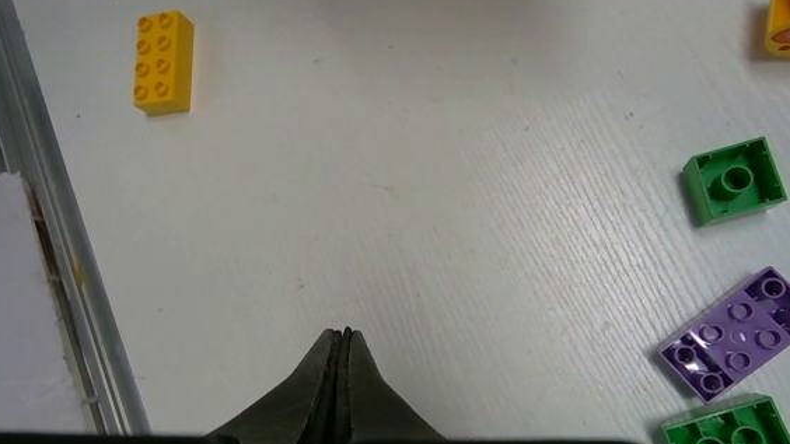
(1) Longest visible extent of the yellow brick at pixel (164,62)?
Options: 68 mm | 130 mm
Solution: 68 mm
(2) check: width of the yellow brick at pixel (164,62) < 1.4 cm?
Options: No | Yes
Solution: No
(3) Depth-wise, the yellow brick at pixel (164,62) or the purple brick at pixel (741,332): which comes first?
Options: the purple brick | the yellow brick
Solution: the purple brick
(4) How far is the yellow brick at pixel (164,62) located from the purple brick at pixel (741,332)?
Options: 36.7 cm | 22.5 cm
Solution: 36.7 cm
